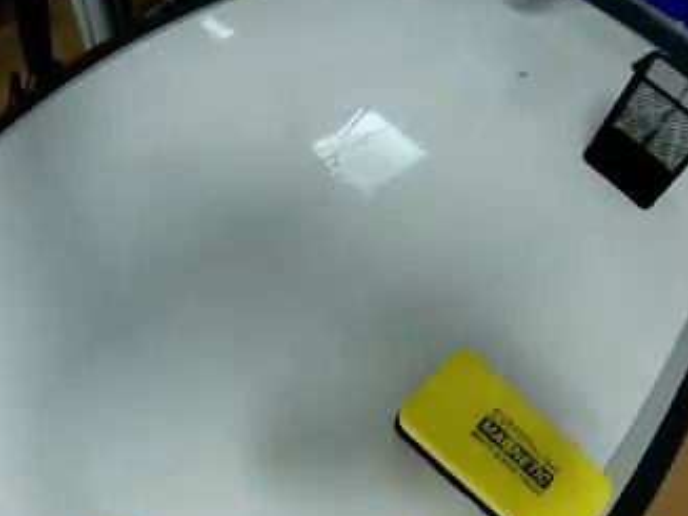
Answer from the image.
<question>How far is the point at (53, 344) from me, looking through this camera? A rough figure will do.</question>
<answer>23 cm</answer>
<question>How far is the point at (371, 243) from me, looking through this camera? A rough figure will do.</question>
<answer>27 cm</answer>
<question>How far is the point at (179, 485) from me, looking through this camera? A rough figure will do.</question>
<answer>19 cm</answer>
<question>How far is the point at (594, 154) from me, looking through this camera? A rough figure will do.</question>
<answer>31 cm</answer>
